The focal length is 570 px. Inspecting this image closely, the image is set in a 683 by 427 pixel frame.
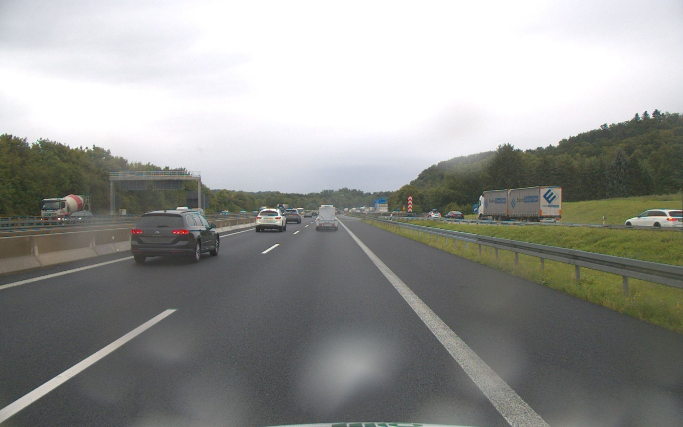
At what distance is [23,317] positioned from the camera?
26.5ft

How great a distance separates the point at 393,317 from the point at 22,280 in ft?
28.6

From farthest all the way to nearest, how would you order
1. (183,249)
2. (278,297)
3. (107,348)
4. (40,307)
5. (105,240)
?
(105,240) > (183,249) > (278,297) > (40,307) > (107,348)

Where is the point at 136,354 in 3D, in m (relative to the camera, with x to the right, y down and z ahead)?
(-2.25, 1.48, 6.15)

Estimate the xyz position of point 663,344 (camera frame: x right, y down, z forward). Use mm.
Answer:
(3738, 1512, 6780)

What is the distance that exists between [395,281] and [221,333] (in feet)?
19.9

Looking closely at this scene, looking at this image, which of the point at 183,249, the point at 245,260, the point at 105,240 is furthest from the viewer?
the point at 105,240

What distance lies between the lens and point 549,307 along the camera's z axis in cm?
944

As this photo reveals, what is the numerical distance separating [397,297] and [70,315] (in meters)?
5.33

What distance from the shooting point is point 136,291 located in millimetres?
10717

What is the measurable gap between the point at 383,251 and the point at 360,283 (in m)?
9.92

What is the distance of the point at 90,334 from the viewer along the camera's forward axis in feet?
23.1

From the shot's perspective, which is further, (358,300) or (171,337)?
(358,300)

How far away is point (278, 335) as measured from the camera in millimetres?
7160

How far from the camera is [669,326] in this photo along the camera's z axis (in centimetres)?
819

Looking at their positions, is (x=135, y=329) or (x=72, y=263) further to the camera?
(x=72, y=263)

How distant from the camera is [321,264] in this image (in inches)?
664

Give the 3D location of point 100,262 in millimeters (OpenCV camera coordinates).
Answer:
(-7104, 1440, 16576)

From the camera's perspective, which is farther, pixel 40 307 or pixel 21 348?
pixel 40 307

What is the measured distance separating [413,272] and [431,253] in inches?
277

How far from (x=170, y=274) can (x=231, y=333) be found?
837 centimetres

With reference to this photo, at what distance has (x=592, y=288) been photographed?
10927 millimetres

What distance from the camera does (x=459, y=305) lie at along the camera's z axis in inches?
376
